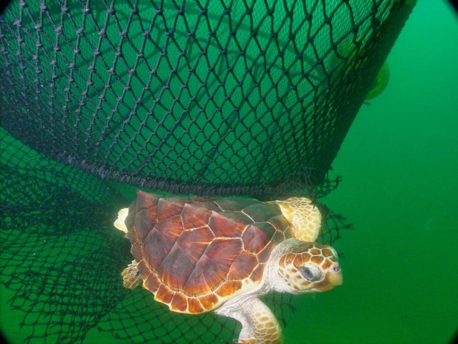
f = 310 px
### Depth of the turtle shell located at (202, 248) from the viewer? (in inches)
I'd estimate 42.4 inches.

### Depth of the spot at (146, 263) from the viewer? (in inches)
I'd estimate 45.5 inches.

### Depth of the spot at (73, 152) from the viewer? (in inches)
I'd estimate 52.7 inches.

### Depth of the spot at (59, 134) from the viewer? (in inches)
I'd estimate 51.4 inches.

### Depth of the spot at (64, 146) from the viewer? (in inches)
I'd estimate 53.0 inches.

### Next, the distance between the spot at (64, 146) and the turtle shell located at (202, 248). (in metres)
Just about 0.769 metres.

